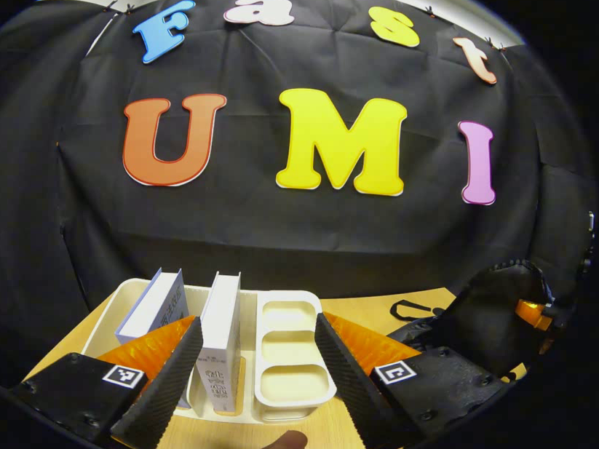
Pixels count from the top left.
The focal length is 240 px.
**distance camera pixel 453,276
No need to be exact.**
approx. 665 mm

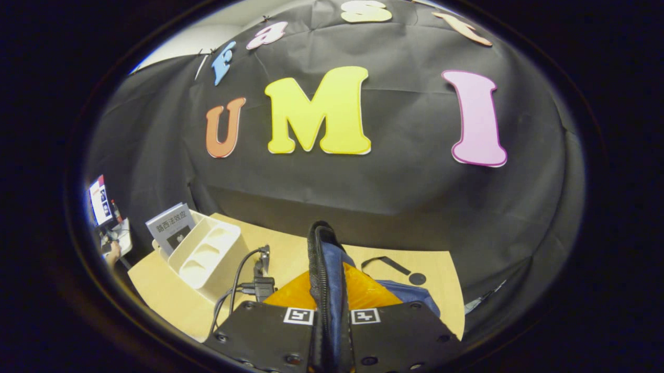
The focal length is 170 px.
**distance camera the cream bookshelf seen at 207,252
No need to be exact.**
approx. 304 mm

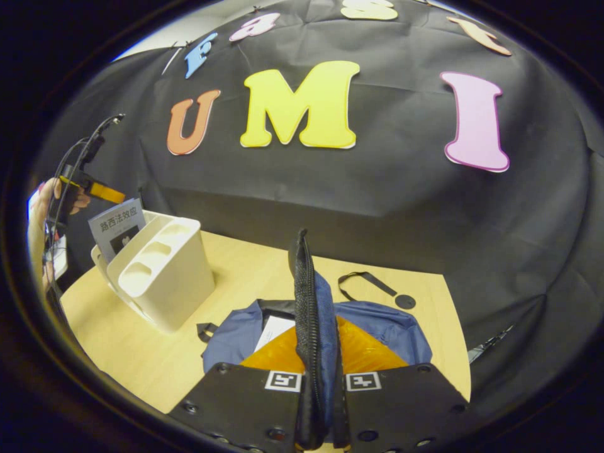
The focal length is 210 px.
**distance camera the blue schoolbag seen at 391,334
No need to be exact.**
approx. 269 mm

